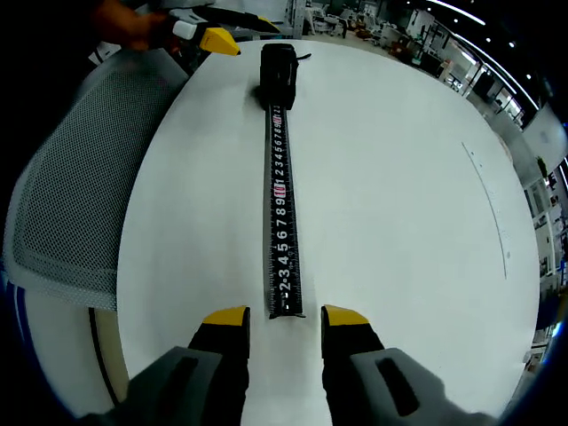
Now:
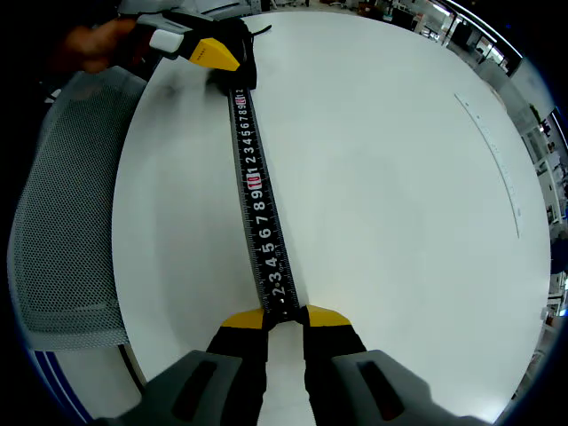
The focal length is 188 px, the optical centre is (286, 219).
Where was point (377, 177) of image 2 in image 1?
[384, 209]
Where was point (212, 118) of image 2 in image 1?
[248, 127]
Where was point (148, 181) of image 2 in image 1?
[176, 167]
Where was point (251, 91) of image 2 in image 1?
[287, 112]
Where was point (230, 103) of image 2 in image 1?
[268, 119]
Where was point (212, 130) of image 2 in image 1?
[246, 138]
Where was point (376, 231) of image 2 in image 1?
[376, 255]
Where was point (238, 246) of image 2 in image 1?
[251, 244]
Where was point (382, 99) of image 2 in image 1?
[400, 142]
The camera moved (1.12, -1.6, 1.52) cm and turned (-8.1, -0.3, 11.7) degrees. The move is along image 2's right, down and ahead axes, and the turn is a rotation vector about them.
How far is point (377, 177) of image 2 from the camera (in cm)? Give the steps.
Same point in image 1: (384, 209)
Lens distortion: too large to triangulate
Estimated depth ≈ 14.8 cm
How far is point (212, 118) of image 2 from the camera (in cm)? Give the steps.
Same point in image 1: (248, 127)
Lens distortion: too large to triangulate
Estimated depth ≈ 16.8 cm
